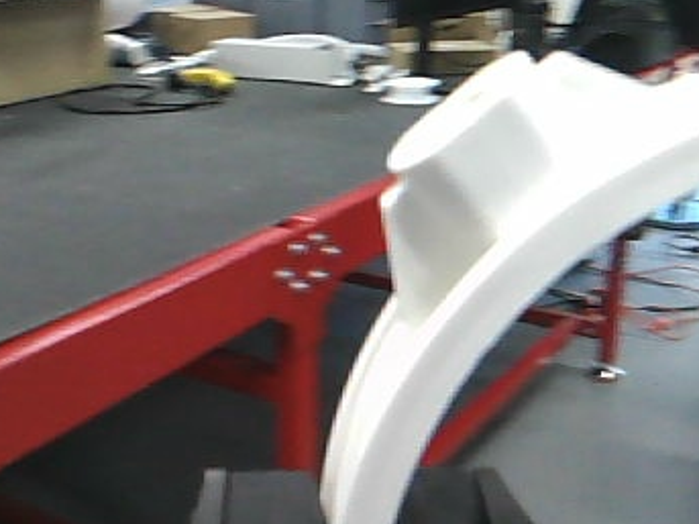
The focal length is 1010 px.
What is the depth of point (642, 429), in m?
2.218
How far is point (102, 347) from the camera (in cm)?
101.8
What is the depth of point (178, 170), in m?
1.512
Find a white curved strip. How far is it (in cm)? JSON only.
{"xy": [614, 149], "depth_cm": 10.8}
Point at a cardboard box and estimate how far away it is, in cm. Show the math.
Location: (188, 27)
Edge pixels: (151, 29), (255, 29)
Size in pixels = 255 − 151 = 104 px
Physical size ≈ 25.9 cm
Distance from the camera = focal length × physical size / size in pixels = 1010 × 25.9 / 104 = 251.5 cm
